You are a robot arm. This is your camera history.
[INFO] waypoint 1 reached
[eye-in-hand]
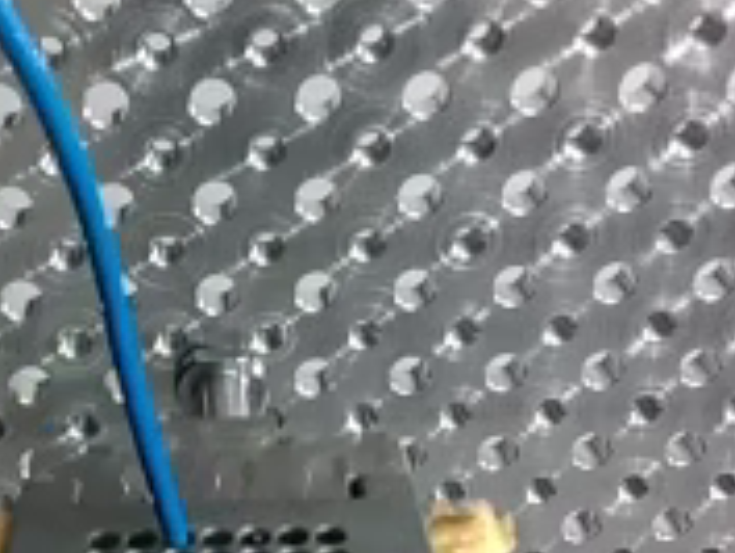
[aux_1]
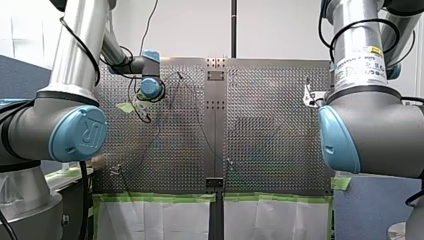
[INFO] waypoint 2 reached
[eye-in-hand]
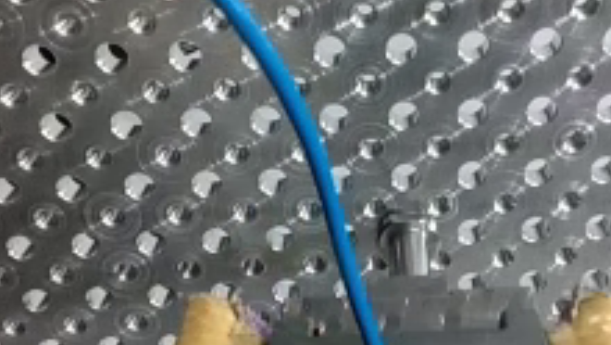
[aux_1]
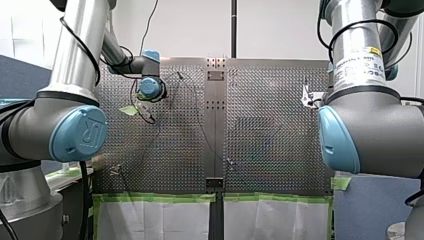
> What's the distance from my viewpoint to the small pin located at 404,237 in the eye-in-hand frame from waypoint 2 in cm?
24.6
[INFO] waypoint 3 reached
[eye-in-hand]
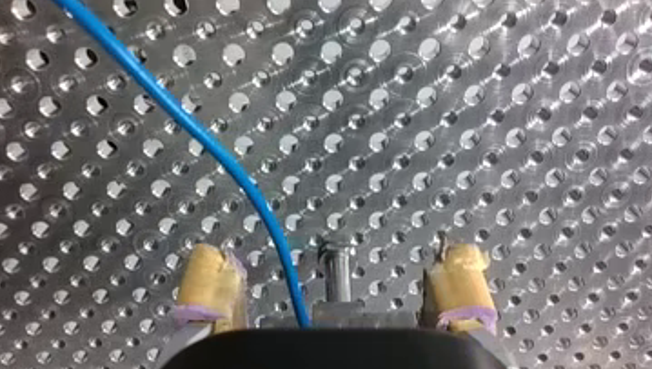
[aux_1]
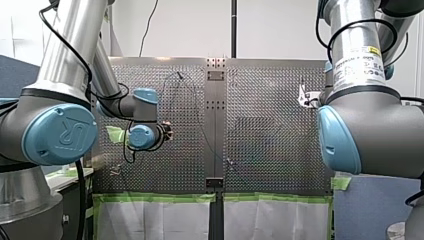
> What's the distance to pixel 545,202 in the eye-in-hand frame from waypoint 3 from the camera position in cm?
25.5
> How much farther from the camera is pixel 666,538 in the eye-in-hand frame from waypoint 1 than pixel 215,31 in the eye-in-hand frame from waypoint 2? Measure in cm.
5.6
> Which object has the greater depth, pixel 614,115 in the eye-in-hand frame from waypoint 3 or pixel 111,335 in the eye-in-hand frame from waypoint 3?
pixel 111,335 in the eye-in-hand frame from waypoint 3
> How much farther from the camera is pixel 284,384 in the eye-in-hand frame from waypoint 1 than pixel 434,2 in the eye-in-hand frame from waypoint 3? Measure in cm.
4.6
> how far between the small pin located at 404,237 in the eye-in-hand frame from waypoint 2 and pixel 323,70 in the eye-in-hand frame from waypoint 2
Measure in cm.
5.4
